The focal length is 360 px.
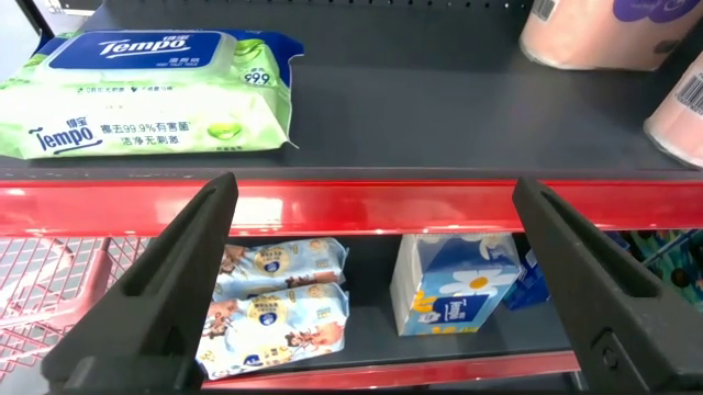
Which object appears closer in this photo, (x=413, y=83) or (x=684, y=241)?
(x=413, y=83)

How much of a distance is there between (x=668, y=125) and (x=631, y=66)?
0.417ft

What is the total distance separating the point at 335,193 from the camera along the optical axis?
253 millimetres

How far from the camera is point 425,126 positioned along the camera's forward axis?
11.58 inches

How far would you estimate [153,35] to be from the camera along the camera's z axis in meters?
0.254

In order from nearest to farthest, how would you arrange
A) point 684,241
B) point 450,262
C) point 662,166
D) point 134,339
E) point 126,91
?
1. point 134,339
2. point 126,91
3. point 662,166
4. point 450,262
5. point 684,241

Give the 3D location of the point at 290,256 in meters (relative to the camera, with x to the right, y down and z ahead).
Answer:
(-0.097, 0.089, 0.589)

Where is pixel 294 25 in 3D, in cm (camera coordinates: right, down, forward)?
(-6.2, -19.9, 40.7)

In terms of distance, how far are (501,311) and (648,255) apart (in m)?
0.325

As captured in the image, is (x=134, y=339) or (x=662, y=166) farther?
(x=662, y=166)

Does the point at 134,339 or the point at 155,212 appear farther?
the point at 155,212

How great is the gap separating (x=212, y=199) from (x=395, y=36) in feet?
1.168

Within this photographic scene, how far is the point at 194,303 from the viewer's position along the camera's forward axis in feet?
0.287

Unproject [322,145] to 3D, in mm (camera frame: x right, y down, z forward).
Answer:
(-20, -42, 269)

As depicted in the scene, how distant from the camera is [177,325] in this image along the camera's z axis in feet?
0.255

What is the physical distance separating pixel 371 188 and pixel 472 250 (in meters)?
0.280

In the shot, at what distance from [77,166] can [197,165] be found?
77 millimetres

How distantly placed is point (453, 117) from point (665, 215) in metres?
0.184

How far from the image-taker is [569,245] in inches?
3.70

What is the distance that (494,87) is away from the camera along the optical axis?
0.342 metres

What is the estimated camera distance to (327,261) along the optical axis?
582 mm

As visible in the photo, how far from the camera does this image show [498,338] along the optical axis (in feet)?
2.031

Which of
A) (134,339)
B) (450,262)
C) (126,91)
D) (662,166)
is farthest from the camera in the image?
(450,262)
